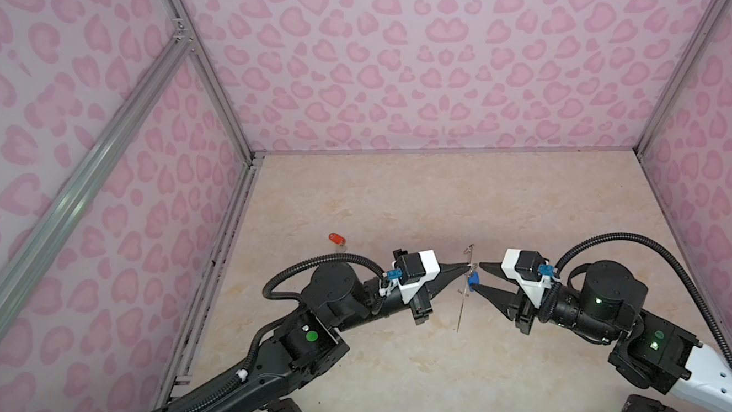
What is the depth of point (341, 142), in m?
1.247
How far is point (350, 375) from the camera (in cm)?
83.6
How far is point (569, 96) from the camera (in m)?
1.122
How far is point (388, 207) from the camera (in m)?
1.103
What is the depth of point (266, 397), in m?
0.504
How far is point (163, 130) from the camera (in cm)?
89.3
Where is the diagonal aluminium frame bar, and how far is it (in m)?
(179, 45), 0.900 m
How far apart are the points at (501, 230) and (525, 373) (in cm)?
34.4
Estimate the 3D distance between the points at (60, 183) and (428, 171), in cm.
79.7
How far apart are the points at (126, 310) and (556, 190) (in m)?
1.026
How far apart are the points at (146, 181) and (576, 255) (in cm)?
83.7
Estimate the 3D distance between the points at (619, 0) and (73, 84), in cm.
107.1
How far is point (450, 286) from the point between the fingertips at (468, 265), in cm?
4.3
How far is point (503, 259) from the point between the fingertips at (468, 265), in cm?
7.7
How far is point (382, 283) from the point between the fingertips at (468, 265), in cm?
15.6
